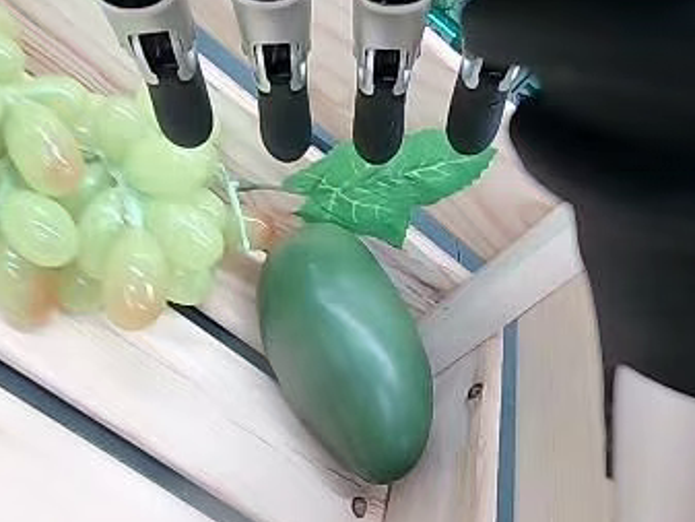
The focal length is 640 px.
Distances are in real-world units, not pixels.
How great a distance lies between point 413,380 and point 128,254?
0.12 meters

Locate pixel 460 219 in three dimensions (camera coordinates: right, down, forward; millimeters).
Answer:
(57, -20, 325)

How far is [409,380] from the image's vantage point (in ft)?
0.89

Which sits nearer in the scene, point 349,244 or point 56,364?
point 56,364

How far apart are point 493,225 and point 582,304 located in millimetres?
68

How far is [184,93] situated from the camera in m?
0.16

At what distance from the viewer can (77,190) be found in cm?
23.8

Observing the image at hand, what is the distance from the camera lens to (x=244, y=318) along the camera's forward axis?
304 mm

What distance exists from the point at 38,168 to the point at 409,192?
151 millimetres

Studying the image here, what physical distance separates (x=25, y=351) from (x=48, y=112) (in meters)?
0.09

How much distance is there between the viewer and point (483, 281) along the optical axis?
0.31 meters

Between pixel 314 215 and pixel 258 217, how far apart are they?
0.03 m

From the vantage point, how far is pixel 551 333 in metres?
0.28

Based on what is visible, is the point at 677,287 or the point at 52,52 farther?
the point at 52,52

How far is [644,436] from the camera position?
6.4 centimetres

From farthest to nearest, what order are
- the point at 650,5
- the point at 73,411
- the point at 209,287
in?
the point at 209,287 > the point at 73,411 > the point at 650,5

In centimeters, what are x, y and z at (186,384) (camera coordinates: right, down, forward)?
(-6.6, 5.1, 26.3)

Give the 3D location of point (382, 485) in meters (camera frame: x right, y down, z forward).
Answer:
(0.016, 0.104, 0.286)

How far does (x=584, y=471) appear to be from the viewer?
0.21 metres

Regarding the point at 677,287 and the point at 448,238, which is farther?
the point at 448,238

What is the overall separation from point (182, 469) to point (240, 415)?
37 millimetres

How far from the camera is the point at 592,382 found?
0.23m

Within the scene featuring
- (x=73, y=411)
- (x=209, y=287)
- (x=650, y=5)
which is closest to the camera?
(x=650, y=5)
